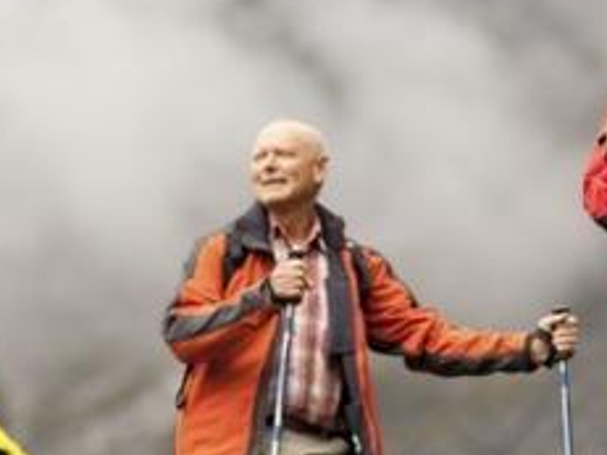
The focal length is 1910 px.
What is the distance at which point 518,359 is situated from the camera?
9.72 m

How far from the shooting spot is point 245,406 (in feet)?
30.9

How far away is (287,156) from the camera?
384 inches

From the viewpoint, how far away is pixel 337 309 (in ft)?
31.8

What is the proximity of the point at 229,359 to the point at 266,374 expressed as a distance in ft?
0.75

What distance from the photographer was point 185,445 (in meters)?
9.53

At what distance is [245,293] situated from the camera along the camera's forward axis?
9.27 m

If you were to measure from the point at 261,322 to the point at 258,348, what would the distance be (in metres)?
0.13

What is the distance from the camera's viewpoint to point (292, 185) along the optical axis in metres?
9.74

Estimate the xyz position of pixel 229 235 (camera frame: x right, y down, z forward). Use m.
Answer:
(-0.37, 0.04, 9.77)

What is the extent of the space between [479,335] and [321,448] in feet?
3.47

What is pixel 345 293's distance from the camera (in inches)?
384

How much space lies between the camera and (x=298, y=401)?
31.1ft

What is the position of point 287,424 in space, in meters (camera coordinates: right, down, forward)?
(-0.07, 0.97, 9.49)

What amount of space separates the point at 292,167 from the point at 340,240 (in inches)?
20.3

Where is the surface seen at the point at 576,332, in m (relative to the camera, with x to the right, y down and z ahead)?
(1.35, 0.52, 9.45)
